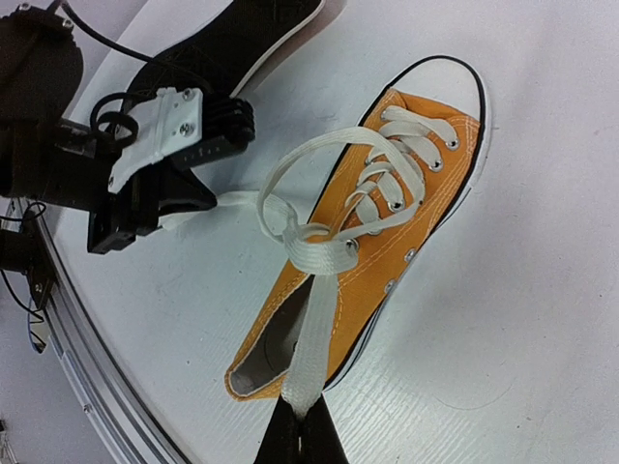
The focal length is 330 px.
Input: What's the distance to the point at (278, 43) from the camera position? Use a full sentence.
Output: The depth of the point at (278, 43) is 265 millimetres.
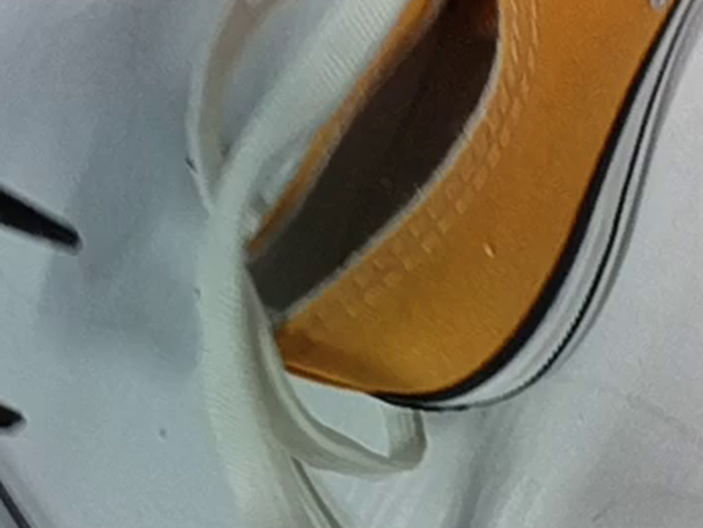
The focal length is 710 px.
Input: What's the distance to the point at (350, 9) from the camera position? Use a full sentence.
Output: The depth of the point at (350, 9) is 111 millimetres.
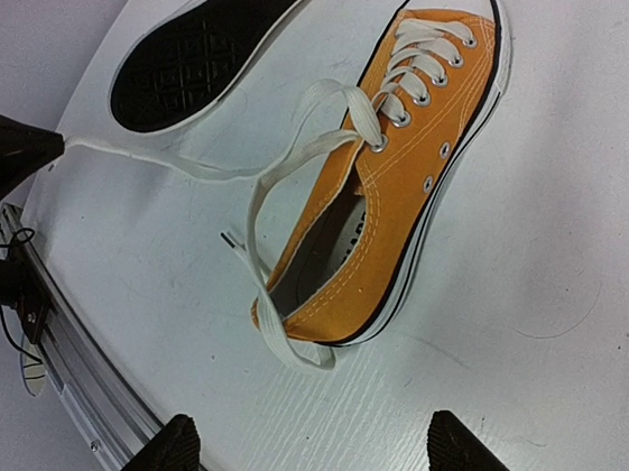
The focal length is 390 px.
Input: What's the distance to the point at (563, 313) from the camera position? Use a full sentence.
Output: The depth of the point at (563, 313) is 169 millimetres.
